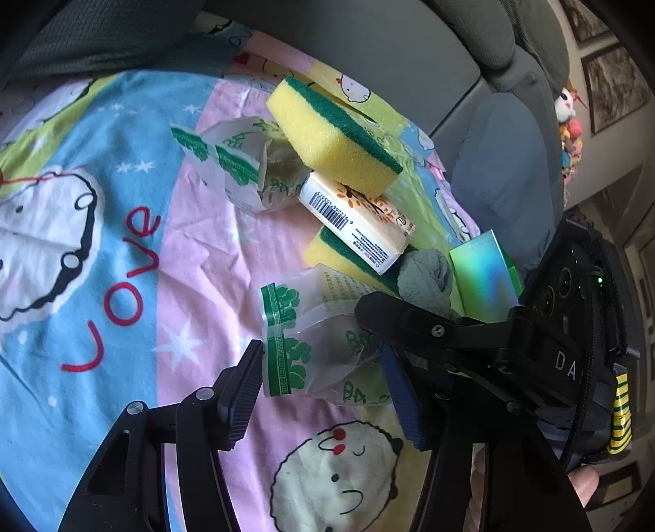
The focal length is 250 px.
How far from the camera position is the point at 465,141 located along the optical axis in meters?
0.47

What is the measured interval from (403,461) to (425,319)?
136 millimetres

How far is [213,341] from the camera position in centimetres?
11.7

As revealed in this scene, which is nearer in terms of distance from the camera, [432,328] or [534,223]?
[432,328]

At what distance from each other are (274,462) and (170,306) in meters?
0.10

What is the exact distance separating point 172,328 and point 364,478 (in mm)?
145

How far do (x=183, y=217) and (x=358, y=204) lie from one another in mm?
106

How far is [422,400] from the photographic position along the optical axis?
0.07 metres

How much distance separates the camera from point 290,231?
0.18m

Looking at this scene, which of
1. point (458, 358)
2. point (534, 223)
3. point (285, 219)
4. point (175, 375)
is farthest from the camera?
point (534, 223)

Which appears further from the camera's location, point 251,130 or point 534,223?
point 534,223

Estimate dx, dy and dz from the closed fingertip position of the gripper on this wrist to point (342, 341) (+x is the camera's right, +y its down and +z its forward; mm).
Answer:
(8, -6, -15)

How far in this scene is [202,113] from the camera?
17.6cm

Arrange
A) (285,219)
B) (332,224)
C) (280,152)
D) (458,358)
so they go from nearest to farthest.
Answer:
(458,358)
(280,152)
(332,224)
(285,219)

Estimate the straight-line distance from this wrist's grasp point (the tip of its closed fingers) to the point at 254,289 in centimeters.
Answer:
5.1

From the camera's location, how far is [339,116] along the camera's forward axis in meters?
0.11

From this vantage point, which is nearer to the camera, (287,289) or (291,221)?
(287,289)

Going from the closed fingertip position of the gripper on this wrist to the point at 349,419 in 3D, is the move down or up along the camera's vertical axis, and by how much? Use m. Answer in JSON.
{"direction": "down", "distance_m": 0.052}

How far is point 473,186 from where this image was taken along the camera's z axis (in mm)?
463

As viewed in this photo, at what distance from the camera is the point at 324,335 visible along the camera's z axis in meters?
0.11

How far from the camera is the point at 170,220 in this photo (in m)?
0.13

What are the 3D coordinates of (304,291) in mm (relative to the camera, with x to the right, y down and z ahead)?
(-10, 5, 122)

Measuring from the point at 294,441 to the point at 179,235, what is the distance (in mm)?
132

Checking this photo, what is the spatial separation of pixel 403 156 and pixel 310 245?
34.4 centimetres

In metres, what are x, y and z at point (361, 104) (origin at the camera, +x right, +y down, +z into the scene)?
(0.069, -0.329, 0.387)

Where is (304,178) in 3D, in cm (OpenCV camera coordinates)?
(-1.2, -6.2, 14.4)

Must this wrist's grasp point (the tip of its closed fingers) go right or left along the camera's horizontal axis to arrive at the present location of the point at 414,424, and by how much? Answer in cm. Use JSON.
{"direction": "right", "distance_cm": 2.9}
